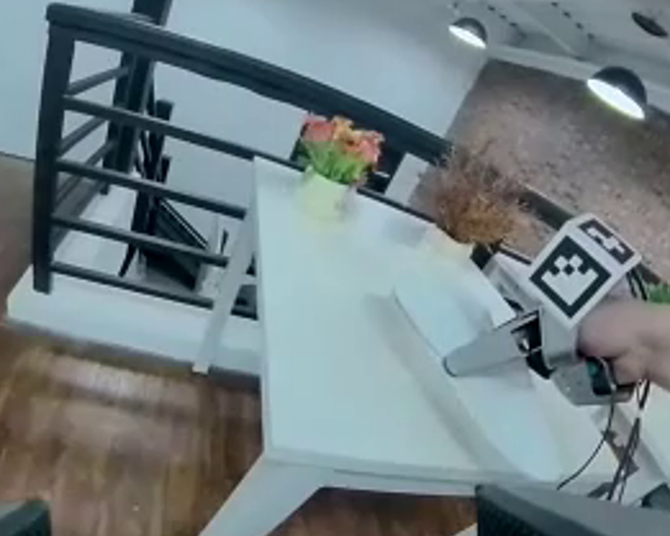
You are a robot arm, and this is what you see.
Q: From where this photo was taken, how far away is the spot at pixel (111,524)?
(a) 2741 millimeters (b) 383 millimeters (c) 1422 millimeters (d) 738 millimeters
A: d
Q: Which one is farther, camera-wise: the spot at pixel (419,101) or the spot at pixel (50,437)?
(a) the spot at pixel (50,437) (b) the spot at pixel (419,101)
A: b
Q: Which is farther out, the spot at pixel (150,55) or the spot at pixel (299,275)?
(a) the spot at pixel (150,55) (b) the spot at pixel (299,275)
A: a
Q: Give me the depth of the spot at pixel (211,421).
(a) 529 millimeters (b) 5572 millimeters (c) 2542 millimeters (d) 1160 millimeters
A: d
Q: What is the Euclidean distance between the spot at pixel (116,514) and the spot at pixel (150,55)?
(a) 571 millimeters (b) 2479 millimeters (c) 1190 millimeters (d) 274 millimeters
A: c
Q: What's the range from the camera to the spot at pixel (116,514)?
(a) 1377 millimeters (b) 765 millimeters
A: b
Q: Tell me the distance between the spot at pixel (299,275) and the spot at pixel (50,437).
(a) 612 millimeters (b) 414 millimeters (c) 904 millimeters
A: c
